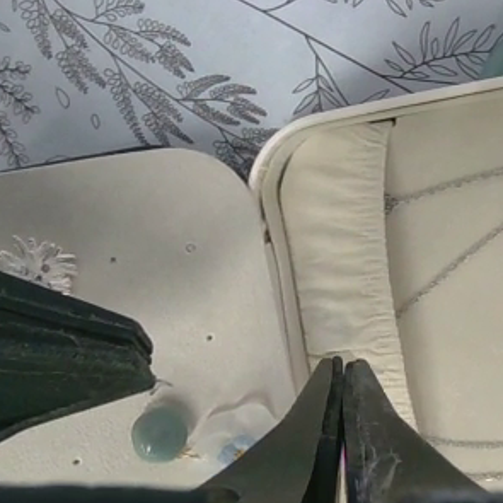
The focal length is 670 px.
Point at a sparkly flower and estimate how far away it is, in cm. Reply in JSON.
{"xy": [38, 261], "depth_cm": 16.9}
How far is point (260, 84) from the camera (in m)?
0.21
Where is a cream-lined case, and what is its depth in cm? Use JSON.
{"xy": [469, 239], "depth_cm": 18.3}
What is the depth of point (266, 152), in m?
0.18
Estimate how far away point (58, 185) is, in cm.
17.1
